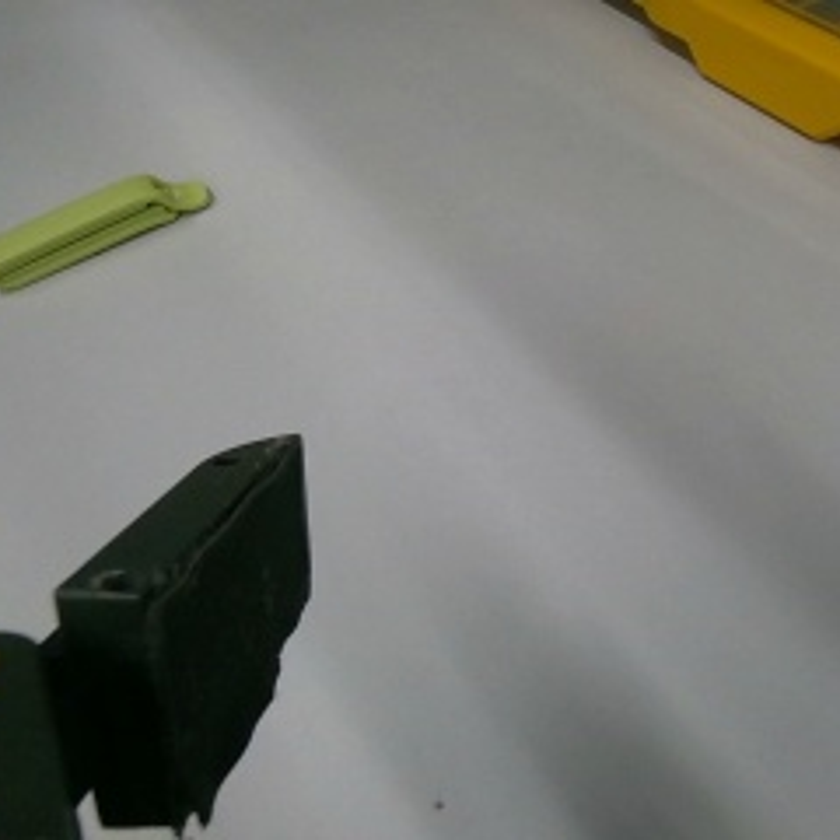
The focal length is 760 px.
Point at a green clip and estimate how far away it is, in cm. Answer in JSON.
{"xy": [134, 204], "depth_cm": 22.4}
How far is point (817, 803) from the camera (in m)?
0.135
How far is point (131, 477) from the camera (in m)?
0.187
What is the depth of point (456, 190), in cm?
23.5
